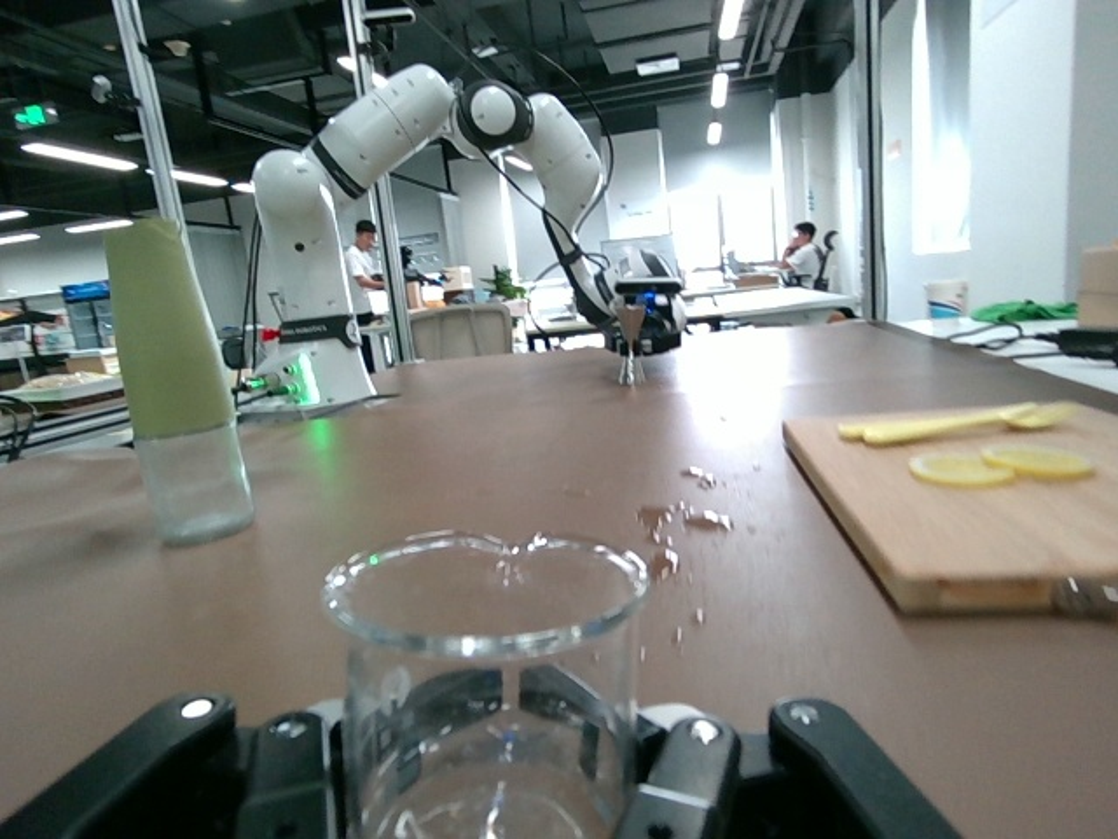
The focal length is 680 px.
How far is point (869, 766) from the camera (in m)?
0.10
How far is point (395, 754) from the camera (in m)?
0.10
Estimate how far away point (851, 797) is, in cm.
8.7
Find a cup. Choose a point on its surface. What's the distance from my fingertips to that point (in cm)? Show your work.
Where the fingertips would meet: at (518, 668), depth ≈ 16.4 cm
Cup: at (491, 717), depth ≈ 11.2 cm
Ahead = object depth - fingertip depth = 11.2 - 16.4 = -5.2 cm
Right of the fingertips ≈ -0.1 cm
Down from the fingertips ≈ -1.1 cm
Distance = sqrt(ahead^2 + right^2 + down^2) = sqrt((-5.2)^2 + (-0.1)^2 + (-1.1)^2) = 5.3 cm
